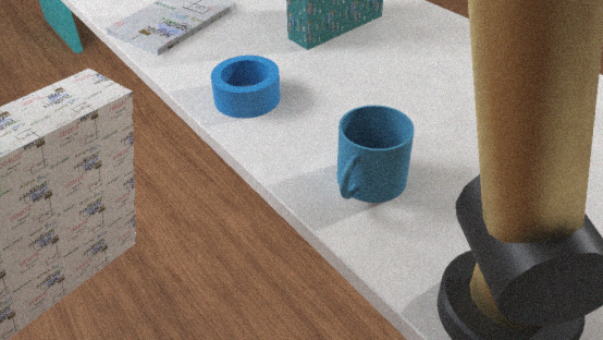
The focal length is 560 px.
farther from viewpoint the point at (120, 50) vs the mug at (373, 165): the point at (120, 50)
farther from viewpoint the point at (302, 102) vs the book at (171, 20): the book at (171, 20)
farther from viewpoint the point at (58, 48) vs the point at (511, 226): the point at (58, 48)
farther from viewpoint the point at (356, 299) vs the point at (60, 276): the point at (356, 299)
